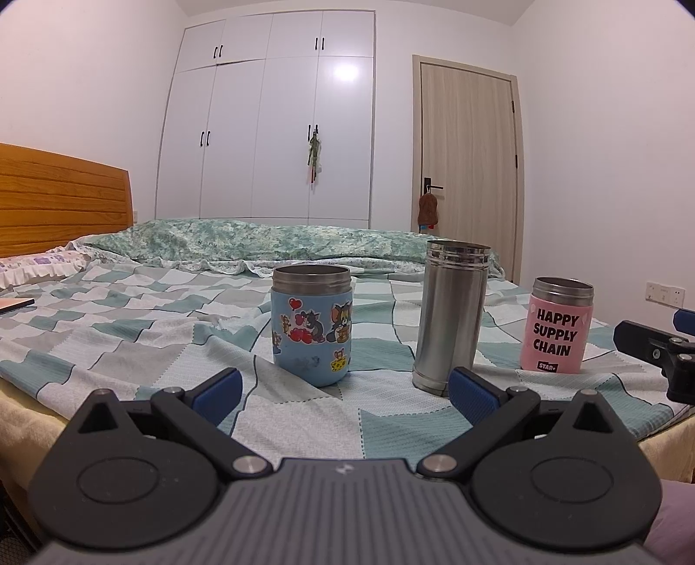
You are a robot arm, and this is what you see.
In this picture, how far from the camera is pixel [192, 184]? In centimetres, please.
216.4 centimetres
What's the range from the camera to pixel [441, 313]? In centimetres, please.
27.9 centimetres
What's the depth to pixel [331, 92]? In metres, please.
2.052 metres
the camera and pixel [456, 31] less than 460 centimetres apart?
Yes
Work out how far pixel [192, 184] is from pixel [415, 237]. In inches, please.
72.1 inches
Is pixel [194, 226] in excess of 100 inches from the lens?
No
